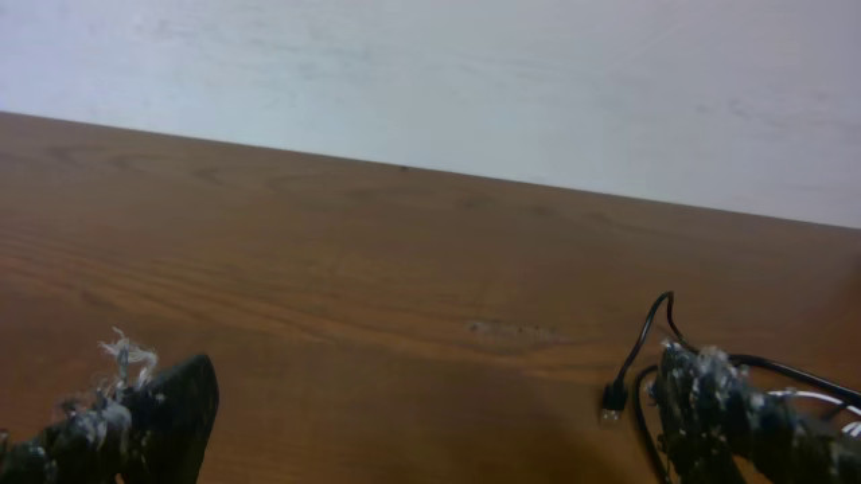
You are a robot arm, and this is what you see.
[request] do i go right to grab the small plug? Reply YES or NO.
[reply] YES
[request] Compute the distance along the gripper's forward axis from the finger tips to the small plug. Report lengths in millimetres.
[reply] approx. 161 mm
